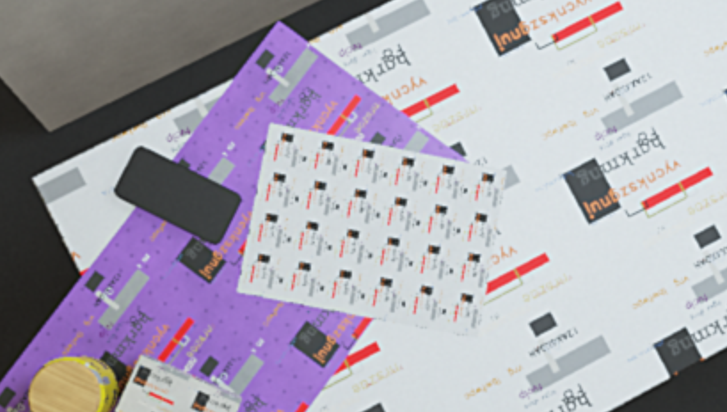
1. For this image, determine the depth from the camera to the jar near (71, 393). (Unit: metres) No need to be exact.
about 1.1 meters
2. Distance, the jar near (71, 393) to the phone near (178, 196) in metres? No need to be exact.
about 0.3 meters
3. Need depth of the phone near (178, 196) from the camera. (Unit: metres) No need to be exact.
about 1.2 meters
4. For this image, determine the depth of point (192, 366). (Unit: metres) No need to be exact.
about 1.2 meters
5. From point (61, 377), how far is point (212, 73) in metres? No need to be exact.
about 1.1 meters
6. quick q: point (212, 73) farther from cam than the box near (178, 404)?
yep
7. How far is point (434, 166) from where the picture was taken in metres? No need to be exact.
about 1.3 meters
